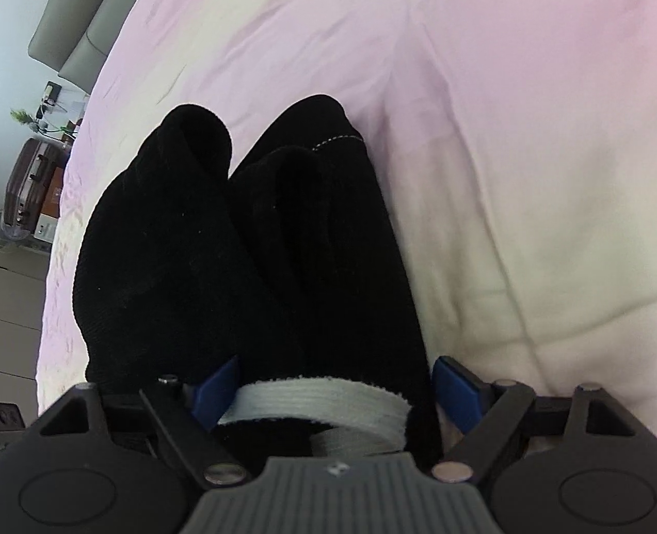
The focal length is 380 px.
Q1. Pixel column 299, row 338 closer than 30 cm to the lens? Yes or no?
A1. yes

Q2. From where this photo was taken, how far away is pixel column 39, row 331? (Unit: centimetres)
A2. 276.9 cm

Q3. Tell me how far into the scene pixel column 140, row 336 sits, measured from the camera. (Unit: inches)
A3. 5.9 in

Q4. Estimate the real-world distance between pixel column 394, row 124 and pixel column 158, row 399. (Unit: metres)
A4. 0.154 m

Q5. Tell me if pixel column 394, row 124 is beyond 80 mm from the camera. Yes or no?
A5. yes

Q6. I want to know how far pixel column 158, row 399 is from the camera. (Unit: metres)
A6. 0.083 m

